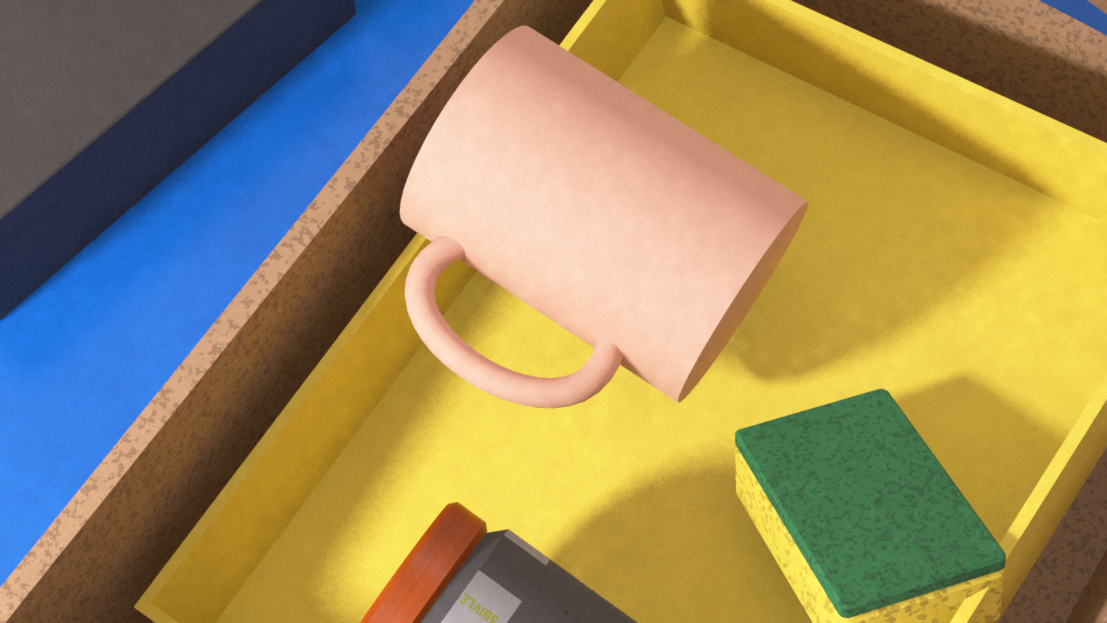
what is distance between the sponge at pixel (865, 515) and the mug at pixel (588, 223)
roughly 0.127 m
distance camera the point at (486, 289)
roughly 0.737 m
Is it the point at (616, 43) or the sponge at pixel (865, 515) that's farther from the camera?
the point at (616, 43)
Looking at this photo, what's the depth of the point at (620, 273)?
roughly 0.627 m
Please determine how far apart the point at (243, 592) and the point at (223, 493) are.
roughly 0.051 m
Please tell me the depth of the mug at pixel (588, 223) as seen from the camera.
roughly 0.628 m
